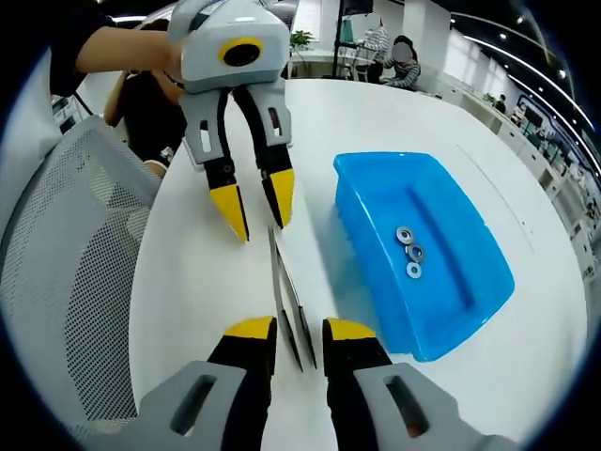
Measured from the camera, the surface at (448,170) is 24.9 centimeters away.
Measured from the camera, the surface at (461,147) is 31.2 centimeters away.
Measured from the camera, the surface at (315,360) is 11.4 centimeters away.
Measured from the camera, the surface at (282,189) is 15.4 centimeters away.
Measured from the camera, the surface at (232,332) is 8.0 centimeters away.
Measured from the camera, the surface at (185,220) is 18.2 centimeters away.
